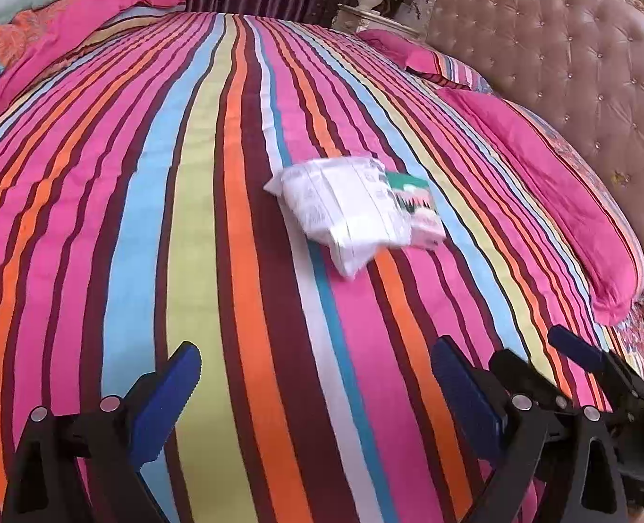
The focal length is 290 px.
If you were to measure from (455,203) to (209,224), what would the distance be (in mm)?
255

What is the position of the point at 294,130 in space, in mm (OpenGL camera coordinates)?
(-28, 137, -281)

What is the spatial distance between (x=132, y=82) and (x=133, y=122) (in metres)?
0.131

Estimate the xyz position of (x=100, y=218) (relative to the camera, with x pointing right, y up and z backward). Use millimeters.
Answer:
(-152, 30, -156)

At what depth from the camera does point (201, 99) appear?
0.275 meters

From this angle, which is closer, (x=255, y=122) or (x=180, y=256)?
(x=180, y=256)

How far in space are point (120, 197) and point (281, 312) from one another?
0.145 meters

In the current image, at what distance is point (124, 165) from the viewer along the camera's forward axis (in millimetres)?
188

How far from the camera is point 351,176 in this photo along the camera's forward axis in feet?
0.598

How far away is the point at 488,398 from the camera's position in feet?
0.222

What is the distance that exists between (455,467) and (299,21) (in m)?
2.791

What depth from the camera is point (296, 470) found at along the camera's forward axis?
11.2 cm

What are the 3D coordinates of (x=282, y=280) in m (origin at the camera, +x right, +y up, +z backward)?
(-0.024, -0.011, -0.174)

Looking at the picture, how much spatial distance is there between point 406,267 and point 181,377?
17.2cm

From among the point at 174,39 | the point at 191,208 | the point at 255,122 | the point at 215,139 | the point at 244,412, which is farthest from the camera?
the point at 174,39

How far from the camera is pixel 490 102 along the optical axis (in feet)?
1.899

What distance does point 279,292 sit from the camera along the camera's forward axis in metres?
0.169

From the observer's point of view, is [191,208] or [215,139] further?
[215,139]

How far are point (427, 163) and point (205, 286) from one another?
0.304 metres

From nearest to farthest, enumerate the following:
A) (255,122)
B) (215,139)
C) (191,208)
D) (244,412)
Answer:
(244,412) < (191,208) < (215,139) < (255,122)

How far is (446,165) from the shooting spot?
0.359 m

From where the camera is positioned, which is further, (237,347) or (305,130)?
(305,130)

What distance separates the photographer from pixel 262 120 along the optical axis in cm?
27.6
